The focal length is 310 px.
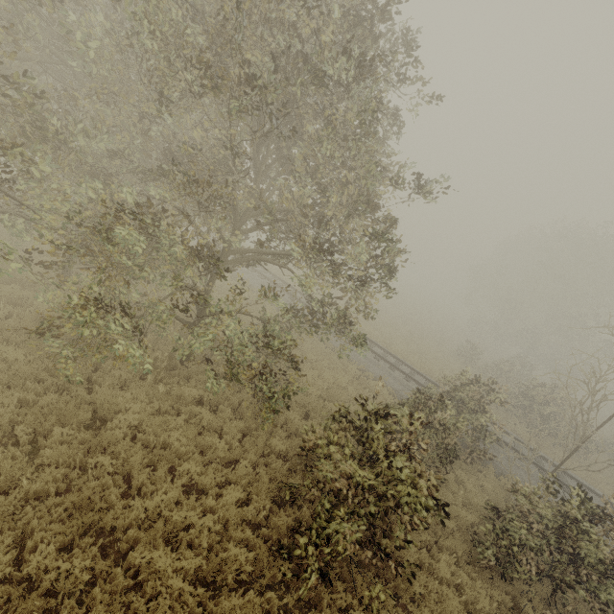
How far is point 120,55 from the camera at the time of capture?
6.81 meters

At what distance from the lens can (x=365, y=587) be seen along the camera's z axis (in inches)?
245

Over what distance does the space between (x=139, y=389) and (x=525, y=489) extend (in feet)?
37.2

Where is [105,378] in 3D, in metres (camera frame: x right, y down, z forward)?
(-5.45, 1.93, 8.29)

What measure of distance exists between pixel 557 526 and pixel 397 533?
5724 millimetres

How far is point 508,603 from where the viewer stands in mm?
7898

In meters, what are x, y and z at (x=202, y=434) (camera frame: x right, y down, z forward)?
(-2.87, 3.51, 8.47)

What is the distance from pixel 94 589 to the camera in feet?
15.8

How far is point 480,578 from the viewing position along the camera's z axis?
8070 millimetres

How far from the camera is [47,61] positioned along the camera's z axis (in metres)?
8.05

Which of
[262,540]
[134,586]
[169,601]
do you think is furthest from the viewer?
[262,540]

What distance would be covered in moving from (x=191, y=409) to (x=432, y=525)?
7929 millimetres

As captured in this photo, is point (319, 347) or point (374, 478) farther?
point (319, 347)

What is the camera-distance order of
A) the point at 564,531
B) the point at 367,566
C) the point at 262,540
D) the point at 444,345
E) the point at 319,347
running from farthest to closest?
the point at 444,345 > the point at 319,347 > the point at 564,531 > the point at 367,566 > the point at 262,540

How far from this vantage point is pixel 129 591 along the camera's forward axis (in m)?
5.15

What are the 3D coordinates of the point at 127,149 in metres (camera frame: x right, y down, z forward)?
(-5.08, -4.45, 8.66)

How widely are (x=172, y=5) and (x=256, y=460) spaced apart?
995 cm

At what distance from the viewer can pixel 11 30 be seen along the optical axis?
7195 mm

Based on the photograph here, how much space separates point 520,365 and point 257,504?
1195 inches

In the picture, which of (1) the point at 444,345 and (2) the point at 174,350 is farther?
(1) the point at 444,345

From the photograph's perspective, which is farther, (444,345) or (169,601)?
(444,345)

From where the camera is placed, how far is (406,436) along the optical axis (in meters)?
6.26
